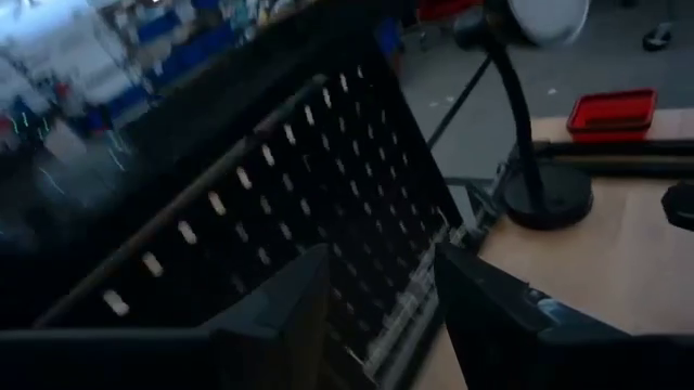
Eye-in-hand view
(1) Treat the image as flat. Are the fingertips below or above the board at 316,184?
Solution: below
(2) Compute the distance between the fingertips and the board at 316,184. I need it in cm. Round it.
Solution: 24
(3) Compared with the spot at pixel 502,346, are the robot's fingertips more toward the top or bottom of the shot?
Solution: top
